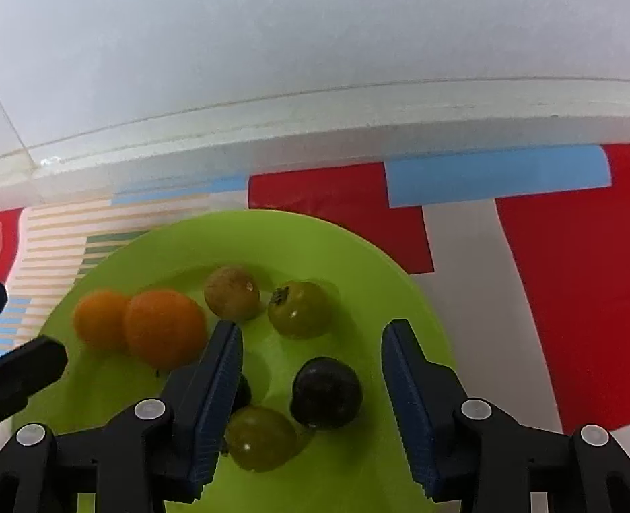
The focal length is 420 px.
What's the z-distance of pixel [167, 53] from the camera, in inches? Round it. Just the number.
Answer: 8
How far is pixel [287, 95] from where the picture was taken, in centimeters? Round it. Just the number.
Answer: 24
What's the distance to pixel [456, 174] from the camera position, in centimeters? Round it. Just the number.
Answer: 24
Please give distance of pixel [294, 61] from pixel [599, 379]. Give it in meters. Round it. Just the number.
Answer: 0.24
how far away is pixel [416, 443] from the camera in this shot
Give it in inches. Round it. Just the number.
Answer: 3
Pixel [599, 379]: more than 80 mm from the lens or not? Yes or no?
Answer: yes
